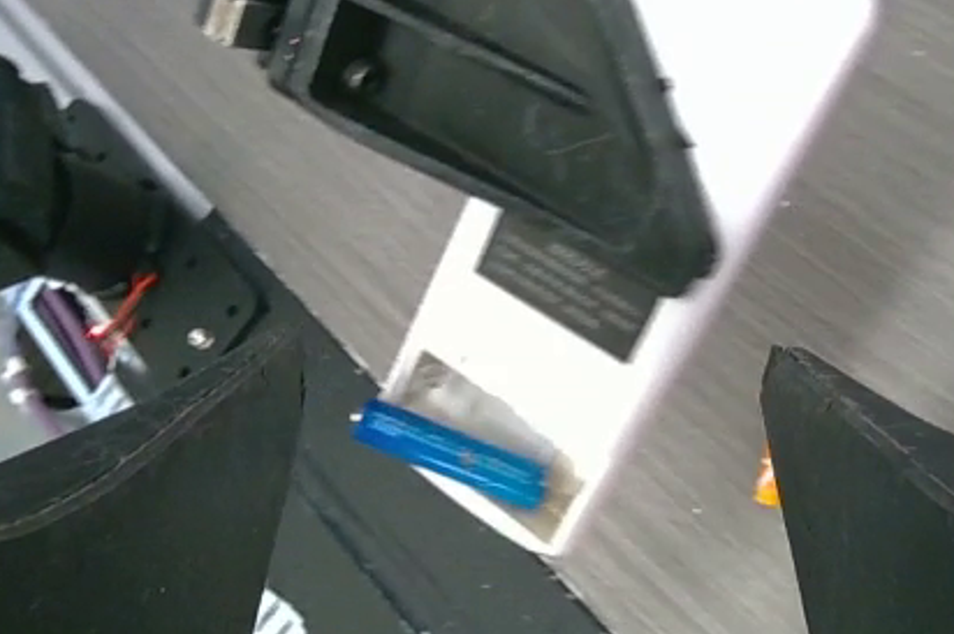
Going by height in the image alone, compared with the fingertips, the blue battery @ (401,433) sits lower.
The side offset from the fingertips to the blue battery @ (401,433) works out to 2.8 cm left.
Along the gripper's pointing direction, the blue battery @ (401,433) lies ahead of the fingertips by 1.0 cm.
